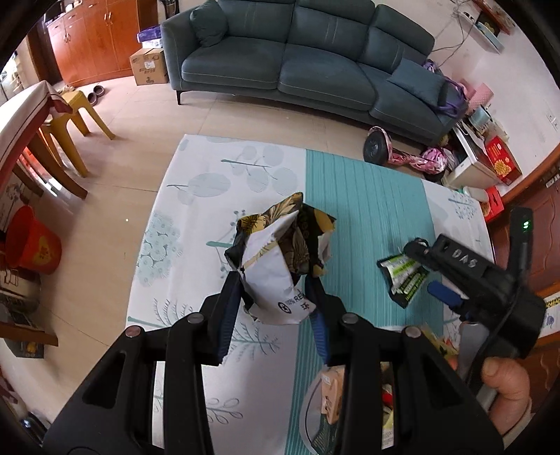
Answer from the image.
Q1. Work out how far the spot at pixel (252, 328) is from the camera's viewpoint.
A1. The camera's distance to the spot at pixel (252, 328) comes out to 20.8 cm.

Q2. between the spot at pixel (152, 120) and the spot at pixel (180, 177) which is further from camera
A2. Ranking the spot at pixel (152, 120) and the spot at pixel (180, 177) by depth, the farther comes out as the spot at pixel (152, 120).

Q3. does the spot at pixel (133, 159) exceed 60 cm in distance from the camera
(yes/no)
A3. Yes.

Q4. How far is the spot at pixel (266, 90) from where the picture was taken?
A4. The distance from the camera to the spot at pixel (266, 90) is 120.0 cm.

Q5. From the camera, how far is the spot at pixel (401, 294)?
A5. The spot at pixel (401, 294) has a depth from the camera of 24.3 cm.

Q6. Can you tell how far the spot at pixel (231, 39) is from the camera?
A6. From the viewpoint of this photo, the spot at pixel (231, 39) is 119.0 cm away.

